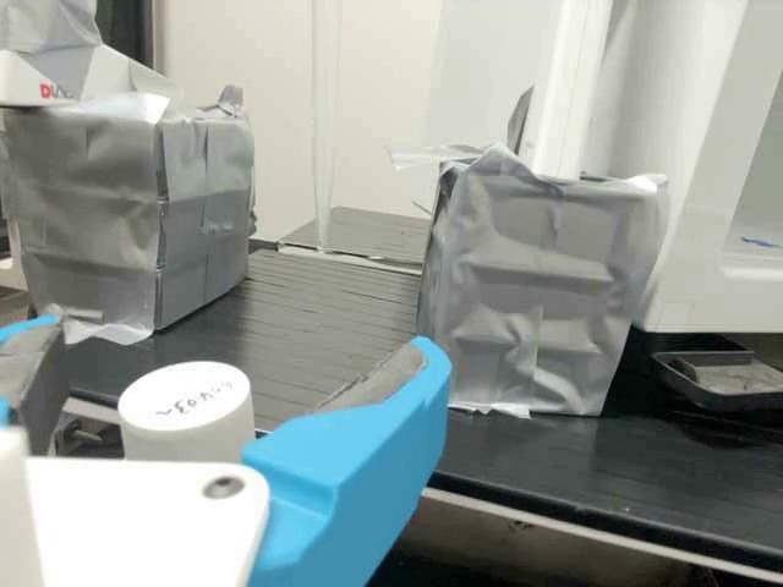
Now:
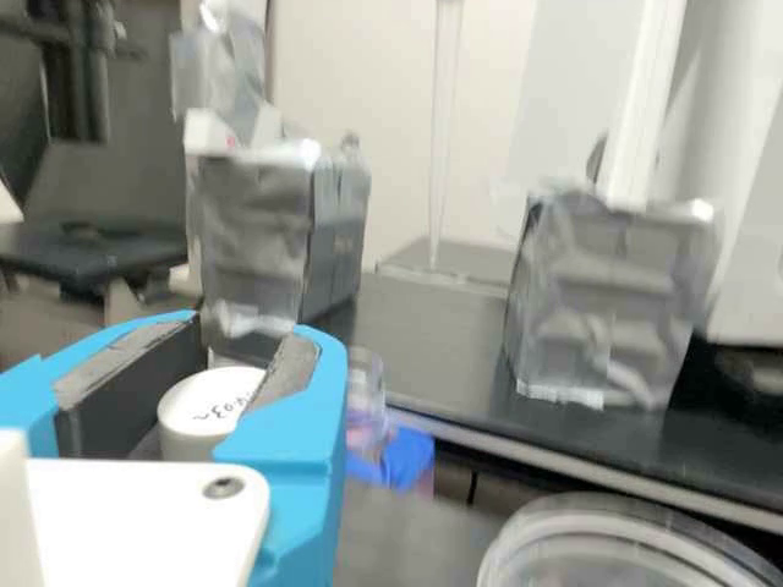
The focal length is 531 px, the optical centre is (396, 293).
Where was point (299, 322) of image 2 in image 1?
[157, 330]
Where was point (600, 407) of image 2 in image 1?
[526, 415]
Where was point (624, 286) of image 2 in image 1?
[553, 276]
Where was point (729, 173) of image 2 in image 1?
[670, 137]
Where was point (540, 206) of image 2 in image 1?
[453, 178]
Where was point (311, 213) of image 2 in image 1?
[161, 183]
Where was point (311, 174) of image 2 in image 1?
[157, 130]
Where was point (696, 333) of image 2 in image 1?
[634, 326]
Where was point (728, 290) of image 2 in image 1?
[668, 276]
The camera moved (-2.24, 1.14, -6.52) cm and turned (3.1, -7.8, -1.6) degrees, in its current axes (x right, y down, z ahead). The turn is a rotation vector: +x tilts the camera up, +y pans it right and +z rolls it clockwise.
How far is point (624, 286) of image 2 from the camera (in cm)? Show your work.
Same point in image 1: (553, 276)
Lens distortion: small
Without the rotation = (553, 276) rotated by (-3.1, 7.8, 1.6) degrees = (635, 310)
Shift in y = 310 - 286 = 24 px
Pixels from centre = 310 - 293 = 17 px
Depth = (focal length * move down - pixels from centre * move ahead) / shift = (531 * 1.14 - 17 * (-6.52)) / 24 = (605.34 - (-110.84)) / 24 = 716.18 / 24 = 29.8 cm
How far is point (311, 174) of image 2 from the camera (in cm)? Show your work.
Same point in image 1: (157, 130)
Lens distortion: small
Without the rotation = (157, 130) rotated by (-3.1, 7.8, 1.6) degrees = (246, 163)
Shift in x = 246 - 311 = -65 px
Pixels from centre = 246 - 396 = -150 px
Depth = (focal length * move right - pixels from centre * move ahead) / shift = (531 * (-2.24) - (-150) * (-6.52)) / (-65) = (-1189.44 - 978) / (-65) = -2167.44 / (-65) = 33.3 cm
